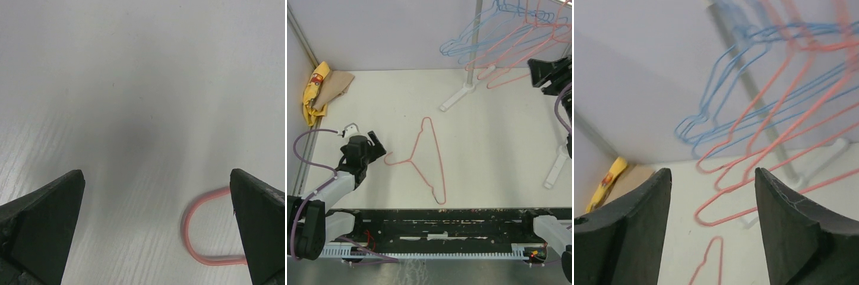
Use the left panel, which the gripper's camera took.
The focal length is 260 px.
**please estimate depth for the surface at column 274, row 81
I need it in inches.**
8.6 in.

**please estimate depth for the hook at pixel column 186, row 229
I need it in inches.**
7.5 in.

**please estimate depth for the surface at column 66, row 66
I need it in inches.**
7.0 in.

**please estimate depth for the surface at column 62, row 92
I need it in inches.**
7.0 in.

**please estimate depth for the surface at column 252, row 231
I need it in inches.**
4.4 in.

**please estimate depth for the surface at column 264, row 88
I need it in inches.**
8.4 in.

